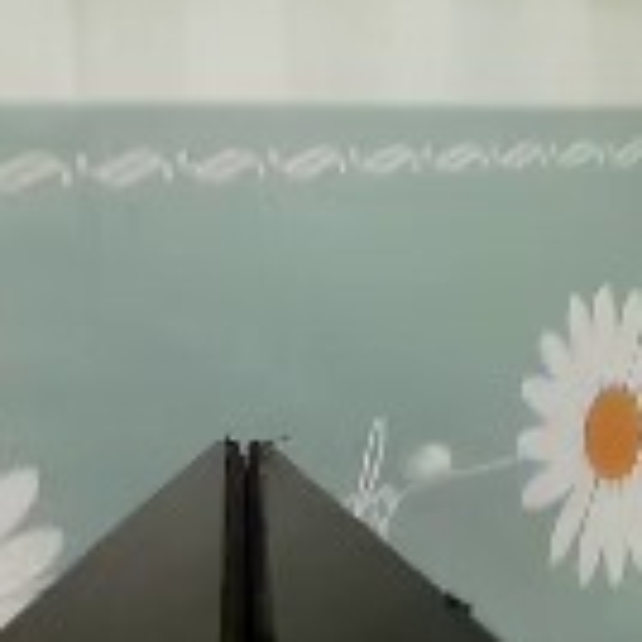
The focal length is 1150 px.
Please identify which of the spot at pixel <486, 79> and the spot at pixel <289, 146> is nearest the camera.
spot at pixel <289, 146>
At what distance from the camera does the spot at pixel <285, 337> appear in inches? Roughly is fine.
15
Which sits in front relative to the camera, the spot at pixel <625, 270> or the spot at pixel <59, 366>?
spot at pixel <59, 366>
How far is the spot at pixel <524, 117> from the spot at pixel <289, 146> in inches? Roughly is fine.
5
